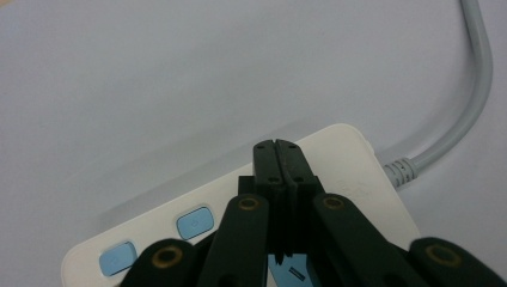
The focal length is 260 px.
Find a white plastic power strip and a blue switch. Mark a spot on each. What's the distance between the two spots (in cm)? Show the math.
White plastic power strip: at (336, 148), depth: about 12.6 cm
Blue switch: at (194, 224), depth: about 12.6 cm
Offset in the image plane: about 7.8 cm
Depth offset = 12.6 - 12.6 = 0.0 cm
Total distance = sqrt(offset in the image plane^2 + depth offset^2) = sqrt(7.8^2 + 0.0^2) = 7.8 cm
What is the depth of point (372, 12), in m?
0.172
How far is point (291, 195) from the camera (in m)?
0.077
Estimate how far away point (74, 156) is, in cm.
17.7
